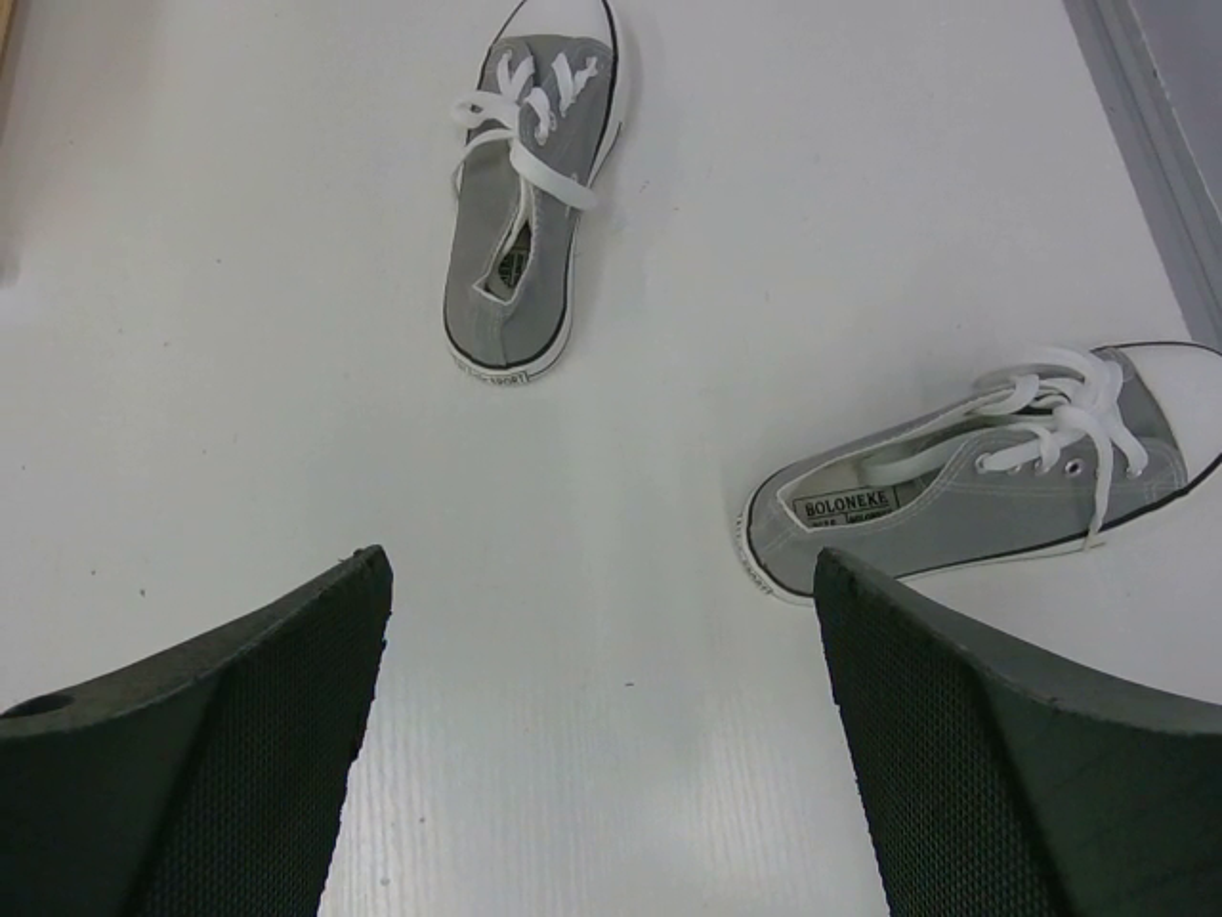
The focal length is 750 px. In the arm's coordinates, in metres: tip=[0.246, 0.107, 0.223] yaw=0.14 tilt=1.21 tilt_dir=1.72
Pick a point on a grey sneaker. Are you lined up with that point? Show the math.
Grey sneaker: pixel (1075, 444)
Spot straight below the gripper: (619, 659)
Offset right in the picture ≈ 0.195 m
Offset up in the picture ≈ 0.079 m
Picture right, in the arm's axes = (cos(yaw), sin(yaw)) = (cos(0.14), sin(0.14)) = (0.990, 0.140)
Picture up, in the arm's axes = (-sin(yaw), cos(yaw)) = (-0.140, 0.990)
Move = offset right * picture right + offset up * picture up = 0.195 * (0.990, 0.140) + 0.079 * (-0.140, 0.990) = (0.182, 0.106) m
Target = tip + move = (0.246, 0.107) + (0.182, 0.106) = (0.428, 0.213) m
Length of the move = sqrt(0.182^2 + 0.106^2) = 0.211 m
Lined up (within 0.02 m)? 0.211 >= 0.02, so no
